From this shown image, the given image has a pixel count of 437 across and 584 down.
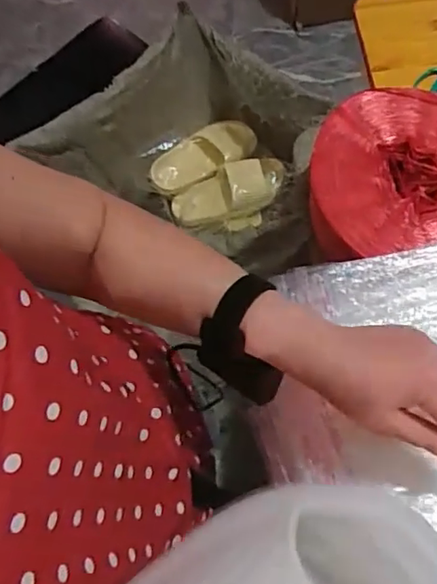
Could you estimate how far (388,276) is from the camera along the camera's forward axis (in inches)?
19.13

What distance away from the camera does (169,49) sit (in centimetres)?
101.0

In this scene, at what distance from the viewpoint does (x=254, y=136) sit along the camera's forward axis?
1.20 metres

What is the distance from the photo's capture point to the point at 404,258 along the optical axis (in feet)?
1.60

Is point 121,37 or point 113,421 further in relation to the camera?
point 121,37

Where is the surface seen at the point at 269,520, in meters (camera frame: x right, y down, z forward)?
(0.027, 0.113, 0.274)

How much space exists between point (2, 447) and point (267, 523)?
13.0cm

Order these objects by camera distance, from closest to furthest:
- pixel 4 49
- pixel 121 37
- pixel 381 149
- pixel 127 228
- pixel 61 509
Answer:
pixel 61 509, pixel 127 228, pixel 381 149, pixel 121 37, pixel 4 49

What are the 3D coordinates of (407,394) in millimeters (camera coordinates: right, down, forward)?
(129, 69, 352)

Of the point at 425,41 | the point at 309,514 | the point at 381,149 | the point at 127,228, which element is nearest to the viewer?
the point at 309,514

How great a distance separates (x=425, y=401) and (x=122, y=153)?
33.38 inches

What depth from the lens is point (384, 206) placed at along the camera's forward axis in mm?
657

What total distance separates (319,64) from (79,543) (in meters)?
1.70

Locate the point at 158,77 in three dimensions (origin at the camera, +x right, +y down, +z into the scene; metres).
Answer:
(-0.115, -0.437, 1.086)

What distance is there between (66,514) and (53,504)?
0.054ft

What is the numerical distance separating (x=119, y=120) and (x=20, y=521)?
0.84m

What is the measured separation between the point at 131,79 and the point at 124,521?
80.1cm

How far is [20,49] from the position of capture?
78.83 inches

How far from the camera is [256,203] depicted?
111.5 centimetres

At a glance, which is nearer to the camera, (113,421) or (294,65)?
(113,421)

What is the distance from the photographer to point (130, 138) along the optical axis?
104.3 centimetres

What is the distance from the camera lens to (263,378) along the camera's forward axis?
44.9cm

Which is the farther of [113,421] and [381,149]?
[381,149]
